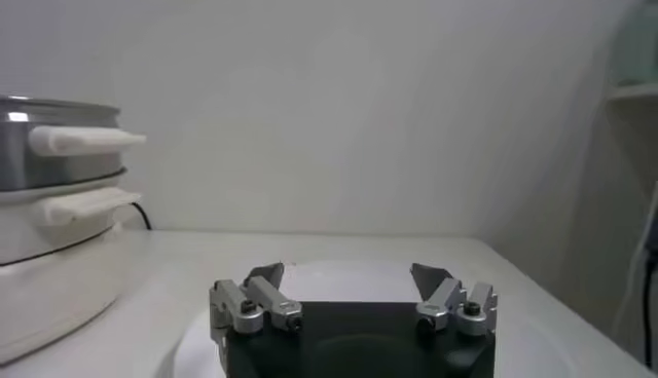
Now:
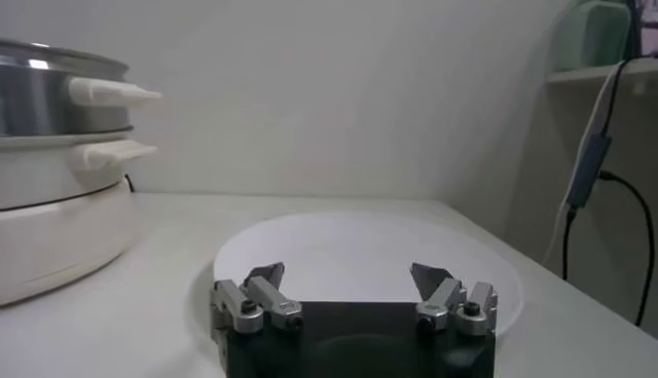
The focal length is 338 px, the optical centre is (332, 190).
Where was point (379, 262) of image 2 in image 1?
hidden
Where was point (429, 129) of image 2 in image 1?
[463, 159]
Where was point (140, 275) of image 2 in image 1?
[114, 340]
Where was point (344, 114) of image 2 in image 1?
[366, 145]
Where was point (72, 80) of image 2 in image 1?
[33, 130]
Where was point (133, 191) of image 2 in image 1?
[148, 228]
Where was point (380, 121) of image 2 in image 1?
[407, 151]
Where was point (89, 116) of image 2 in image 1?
[58, 167]
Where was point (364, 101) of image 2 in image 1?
[388, 130]
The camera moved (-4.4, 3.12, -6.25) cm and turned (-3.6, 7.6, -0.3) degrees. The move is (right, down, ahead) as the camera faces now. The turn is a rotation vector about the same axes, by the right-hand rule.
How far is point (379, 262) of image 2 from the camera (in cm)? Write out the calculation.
In image 1: hidden, so can't triangulate
Depth by eye: about 41.5 cm
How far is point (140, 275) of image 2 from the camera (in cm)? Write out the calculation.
In image 1: (114, 340)
Lens distortion: small
With the camera's turn undone = (114, 340) rotated by (3.6, -7.6, 0.3) degrees = (51, 328)
Shift in x = 51 - 140 = -89 px
Pixels from centre = 51 - 332 = -281 px
Depth = (focal length * move right - pixels from centre * move ahead) / shift = (338 * (-4.4) - (-281) * (-6.25)) / (-89) = (-1487.2 - 1756.25) / (-89) = -3243.45 / (-89) = 36.4 cm
